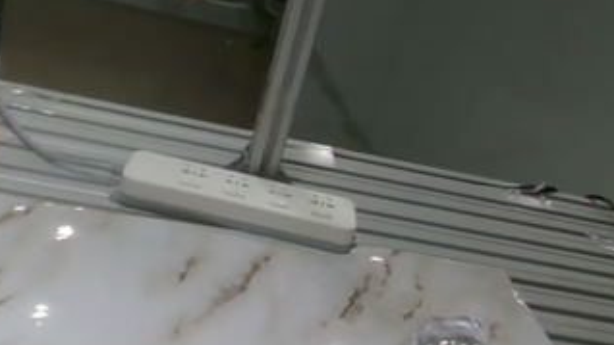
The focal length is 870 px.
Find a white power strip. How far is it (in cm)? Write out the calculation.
Position in the image: (168, 185)
Opposite edges: (121, 175), (353, 226)
Apparent size = sqrt((353 - 121)^2 + (226 - 175)^2) = 238 px
Real size: about 21.9 cm
Distance = focal length * real size / apparent size = 870 * 21.9 / 238 = 80.1 cm
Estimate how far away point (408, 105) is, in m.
2.059
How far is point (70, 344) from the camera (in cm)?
60.0
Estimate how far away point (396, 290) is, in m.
0.781
